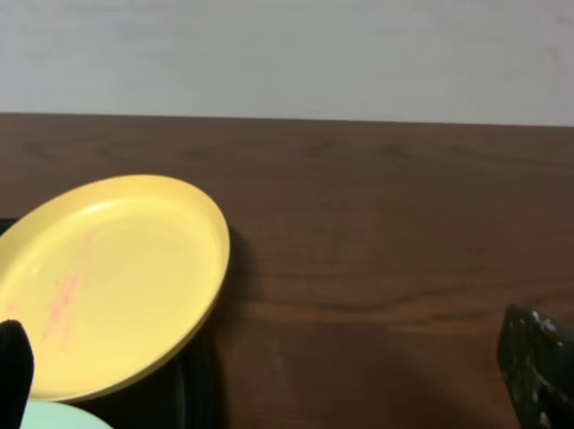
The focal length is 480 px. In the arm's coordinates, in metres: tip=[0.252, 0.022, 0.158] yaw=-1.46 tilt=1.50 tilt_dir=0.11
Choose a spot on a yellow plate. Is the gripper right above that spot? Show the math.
Yellow plate: at (101, 270)
Going straight down, the gripper lands: below the picture
Gap right in the picture ≈ -0.113 m
Gap up in the picture ≈ 0.203 m
Picture right, in the arm's axes = (cos(yaw), sin(yaw)) = (cos(-1.46), sin(-1.46)) = (0.111, -0.994)
Picture up, in the arm's axes = (-sin(yaw), cos(yaw)) = (0.994, 0.111)
Move = gap right * picture right + gap up * picture up = -0.113 * (0.111, -0.994) + 0.203 * (0.994, 0.111) = (0.189, 0.135) m
Goal = tip + move = (0.252, 0.022) + (0.189, 0.135) = (0.441, 0.157) m
Distance to move = sqrt(0.189^2 + 0.135^2) = 0.232 m
Lined up (within 0.02 m)? 0.232 >= 0.02, so no
